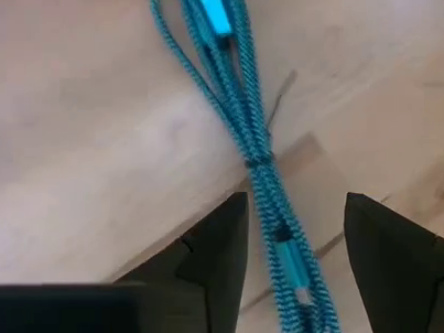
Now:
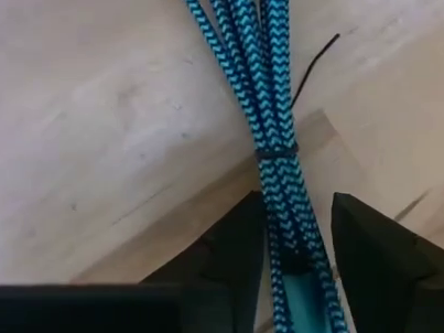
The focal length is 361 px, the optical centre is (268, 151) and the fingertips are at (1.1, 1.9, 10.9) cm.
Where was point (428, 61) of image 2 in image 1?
[392, 93]
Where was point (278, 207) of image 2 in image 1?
[263, 199]
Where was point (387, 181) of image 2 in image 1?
[361, 185]
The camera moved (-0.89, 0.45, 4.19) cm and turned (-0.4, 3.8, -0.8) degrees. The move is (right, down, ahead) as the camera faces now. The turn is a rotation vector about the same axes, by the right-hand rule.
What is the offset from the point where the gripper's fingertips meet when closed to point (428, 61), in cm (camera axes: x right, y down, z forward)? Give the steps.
Match in image 1: (392, 93)
Lens distortion: small
Corrected for the turn = (392, 93) rotated by (0.4, -3.8, 0.8) degrees = (367, 93)
Shift in x = 367 - 428 = -61 px
Pixels from centre = 367 - 268 = 99 px
Depth = (focal length * move right - pixels from centre * move ahead) / shift = (361 * (-0.89) - 99 * 4.19) / (-61) = (-321.29 - 414.81) / (-61) = -736.1 / (-61) = 12.1 cm
Right of the camera = (x - centre x) * depth / focal length = (428 - 268) * 12.1 / 361 = 5.4 cm
Down from the camera = (y - centre y) * depth / focal length = (61 - 151) * 12.1 / 361 = -3.0 cm
From the fingertips = (right, down, depth) - fingertips = (5.4, -3.0, 12.1) - (1.1, 1.9, 10.9) = (4.3, -4.9, 1.2) cm
Is that point where the fingertips would close? no
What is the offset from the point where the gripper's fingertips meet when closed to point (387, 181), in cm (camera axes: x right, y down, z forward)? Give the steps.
Match in image 1: (361, 185)
Lens distortion: small
Corrected for the turn = (361, 185) rotated by (0.4, -3.8, 0.8) degrees = (335, 183)
Shift in x = 335 - 387 = -52 px
Pixels from centre = 335 - 268 = 67 px
Depth = (focal length * move right - pixels from centre * move ahead) / shift = (361 * (-0.89) - 67 * 4.19) / (-52) = (-321.29 - 280.73) / (-52) = -602.02 / (-52) = 11.6 cm
Right of the camera = (x - centre x) * depth / focal length = (387 - 268) * 11.6 / 361 = 3.8 cm
Down from the camera = (y - centre y) * depth / focal length = (181 - 151) * 11.6 / 361 = 1.0 cm
From the fingertips = (right, down, depth) - fingertips = (3.8, 1.0, 11.6) - (1.1, 1.9, 10.9) = (2.7, -0.9, 0.7) cm
Is that point where the fingertips would close? maybe
